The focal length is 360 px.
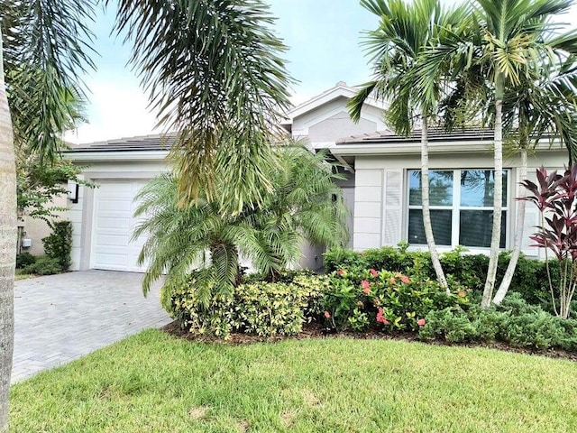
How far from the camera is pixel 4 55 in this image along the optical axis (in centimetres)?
393

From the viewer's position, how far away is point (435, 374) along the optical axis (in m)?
3.79

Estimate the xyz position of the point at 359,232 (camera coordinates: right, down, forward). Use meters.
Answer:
(1.71, 0.38, 8.66)

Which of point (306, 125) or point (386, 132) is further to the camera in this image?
point (306, 125)

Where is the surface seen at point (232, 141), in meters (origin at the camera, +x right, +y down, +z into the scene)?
(-0.58, -0.77, 3.67)

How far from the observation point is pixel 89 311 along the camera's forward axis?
6.72 m

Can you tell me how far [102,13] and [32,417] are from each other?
12.8 ft

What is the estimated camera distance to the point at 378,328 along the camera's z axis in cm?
557

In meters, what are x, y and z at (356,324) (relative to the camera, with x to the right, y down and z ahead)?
(1.02, 1.61, 5.36)

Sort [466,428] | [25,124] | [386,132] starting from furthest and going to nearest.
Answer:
[386,132] > [25,124] > [466,428]

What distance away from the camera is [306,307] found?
5.40m

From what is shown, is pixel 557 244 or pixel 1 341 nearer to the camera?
pixel 1 341

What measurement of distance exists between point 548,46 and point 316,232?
164 inches

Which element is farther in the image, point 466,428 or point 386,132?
point 386,132

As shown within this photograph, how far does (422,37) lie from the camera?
5.73 metres

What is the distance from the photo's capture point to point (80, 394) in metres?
3.41

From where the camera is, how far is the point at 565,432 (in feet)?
9.22

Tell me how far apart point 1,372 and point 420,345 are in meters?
4.45

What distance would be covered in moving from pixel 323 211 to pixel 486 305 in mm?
2920

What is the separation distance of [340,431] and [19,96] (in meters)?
4.78

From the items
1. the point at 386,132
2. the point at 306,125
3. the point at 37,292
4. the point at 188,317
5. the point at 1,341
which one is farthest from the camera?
the point at 306,125

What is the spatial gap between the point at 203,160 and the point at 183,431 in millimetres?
2683

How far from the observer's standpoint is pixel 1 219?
168 centimetres
